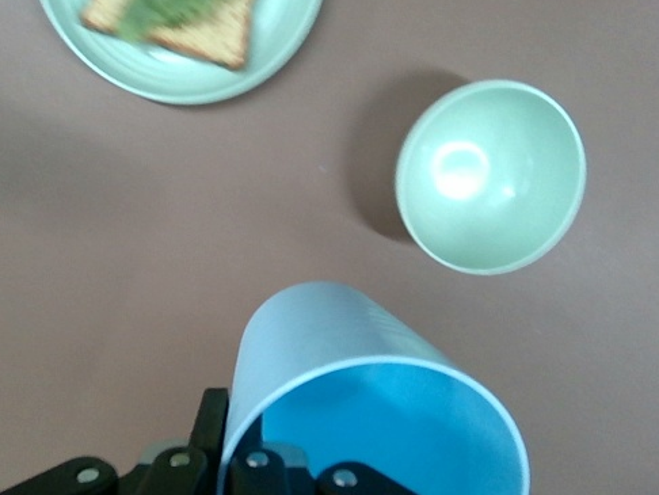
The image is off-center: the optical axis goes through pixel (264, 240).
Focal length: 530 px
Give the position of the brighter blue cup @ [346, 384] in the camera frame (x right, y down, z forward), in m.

(0.032, 0.057, 0.207)

